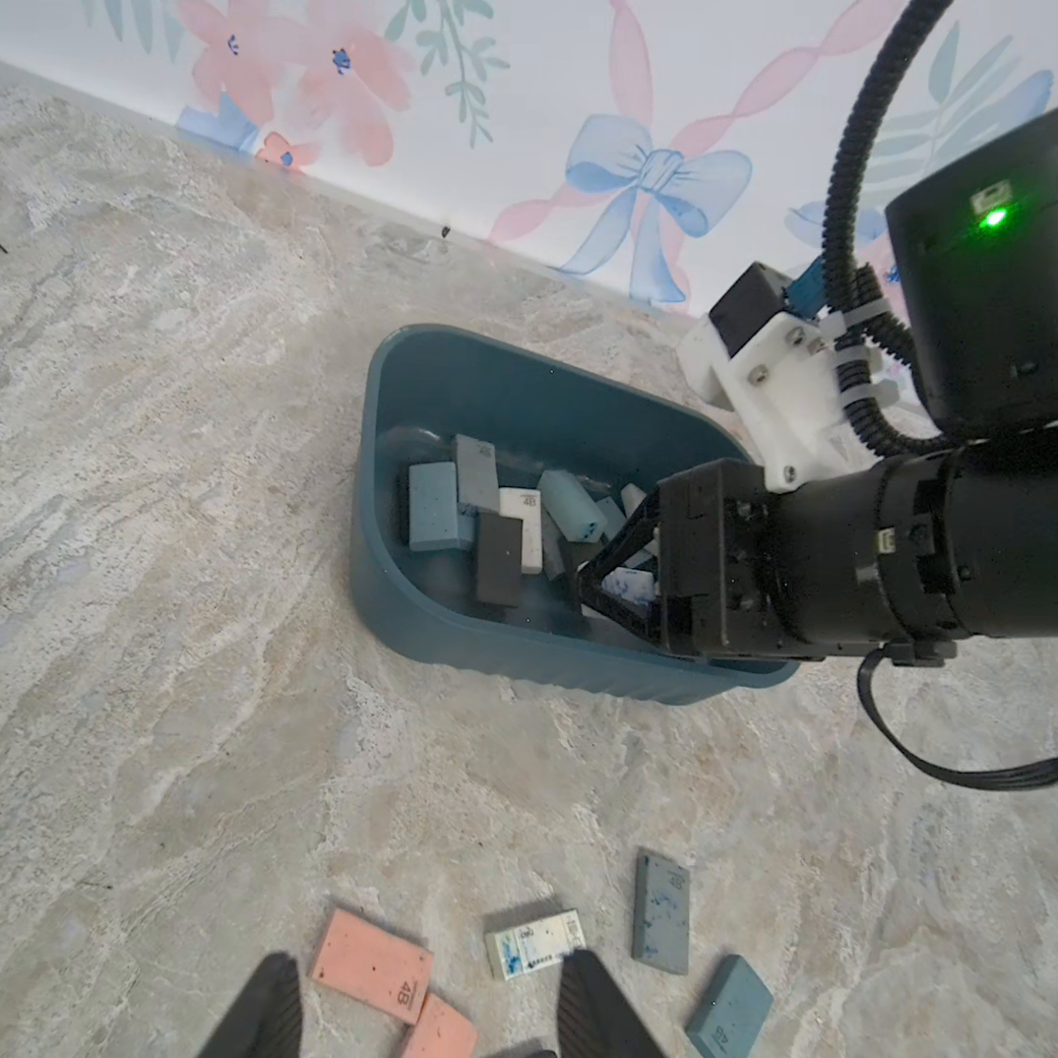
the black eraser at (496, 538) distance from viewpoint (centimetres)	34.8
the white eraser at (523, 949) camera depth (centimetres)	27.7
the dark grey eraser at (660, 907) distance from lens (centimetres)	31.0
